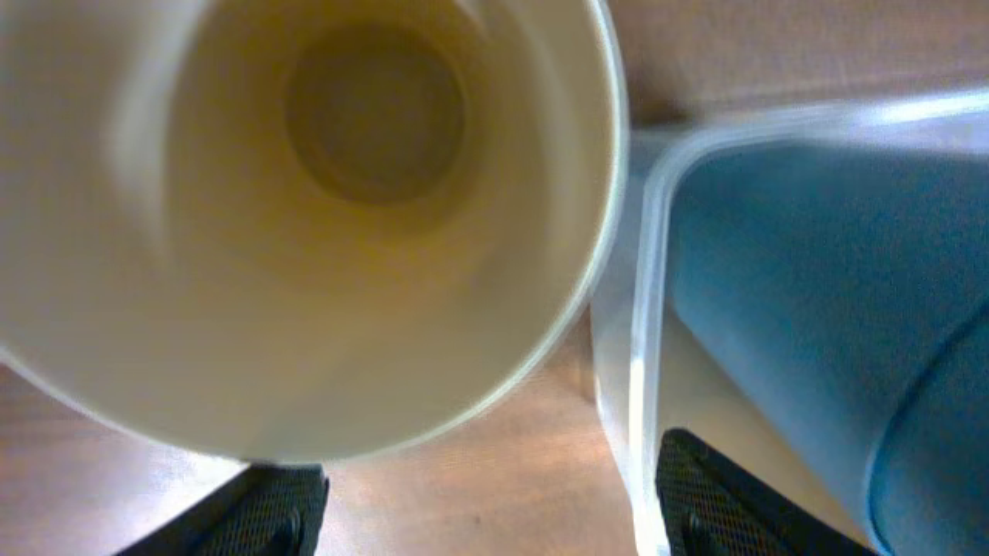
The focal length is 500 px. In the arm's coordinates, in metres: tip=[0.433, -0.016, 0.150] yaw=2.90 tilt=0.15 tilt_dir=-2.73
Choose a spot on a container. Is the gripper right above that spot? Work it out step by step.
Container: at (943, 118)
Where the gripper would land: (456, 230)
Error right in the picture ≈ 0.250 m
Error up in the picture ≈ 0.053 m
Picture right, in the arm's axes = (cos(yaw), sin(yaw)) = (cos(2.90), sin(2.90)) = (-0.971, 0.239)
Picture up, in the arm's axes = (-sin(yaw), cos(yaw)) = (-0.239, -0.971)
Move = error right × picture right + error up × picture up = 0.250 × (-0.971, 0.239) + 0.053 × (-0.239, -0.971) = (-0.255, 0.008) m
Target = tip + move = (0.433, -0.016) + (-0.255, 0.008) = (0.178, -0.008) m
Length of the move = √((-0.255)² + 0.008²) = 0.255 m
Lined up (within 0.02 m)? 0.255 ≥ 0.02, so no
